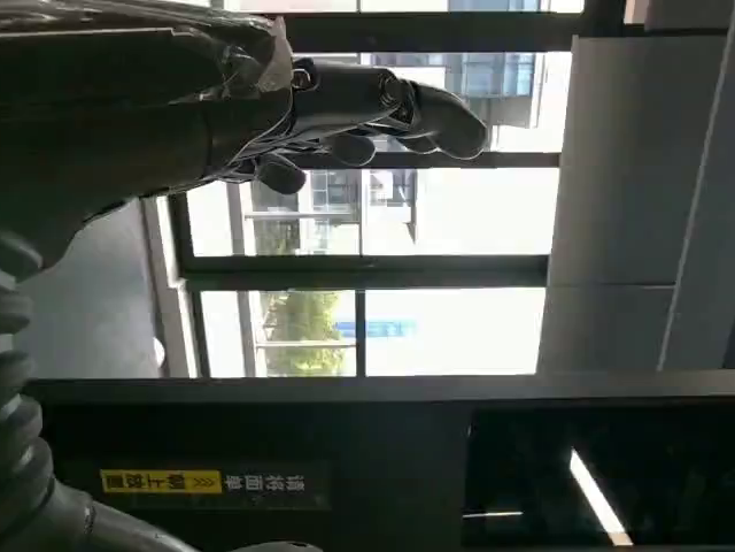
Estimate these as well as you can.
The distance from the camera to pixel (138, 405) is 0.357m.
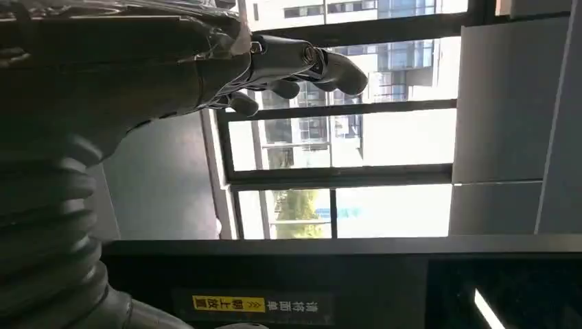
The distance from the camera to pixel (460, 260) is 0.307m.
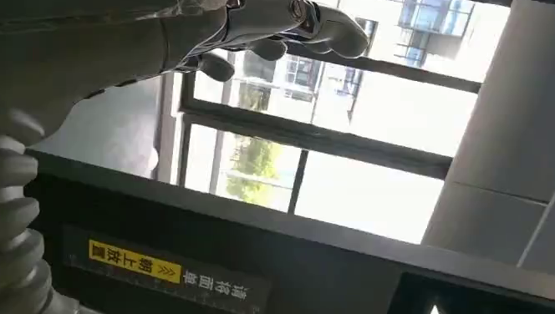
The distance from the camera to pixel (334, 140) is 2.531m.
